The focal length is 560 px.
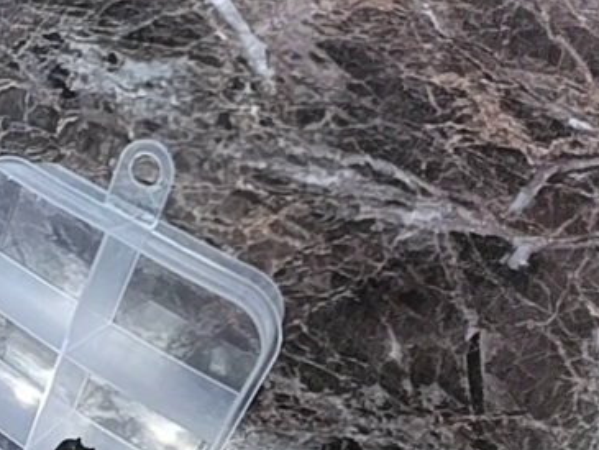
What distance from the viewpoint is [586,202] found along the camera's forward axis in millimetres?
95

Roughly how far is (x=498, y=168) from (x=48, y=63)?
3.56 inches

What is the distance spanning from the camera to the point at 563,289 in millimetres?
98

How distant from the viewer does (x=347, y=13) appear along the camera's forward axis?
0.315 feet

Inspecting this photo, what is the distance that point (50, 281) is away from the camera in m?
0.111

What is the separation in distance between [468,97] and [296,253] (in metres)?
0.042

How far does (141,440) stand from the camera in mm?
114

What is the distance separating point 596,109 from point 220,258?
0.249 feet

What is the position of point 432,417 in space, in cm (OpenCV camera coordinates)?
(2.7, 3.8, 10.5)

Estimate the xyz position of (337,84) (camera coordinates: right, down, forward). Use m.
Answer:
(0.007, -0.025, 0.098)

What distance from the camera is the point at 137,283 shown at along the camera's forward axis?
108 mm

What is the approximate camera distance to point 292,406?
10.8 cm

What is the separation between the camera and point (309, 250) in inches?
4.06

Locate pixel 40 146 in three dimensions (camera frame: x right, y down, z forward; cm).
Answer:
(-5.3, -1.6, 10.7)

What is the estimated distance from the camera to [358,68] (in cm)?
9.7

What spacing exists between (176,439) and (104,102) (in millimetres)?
72

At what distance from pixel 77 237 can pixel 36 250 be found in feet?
0.036
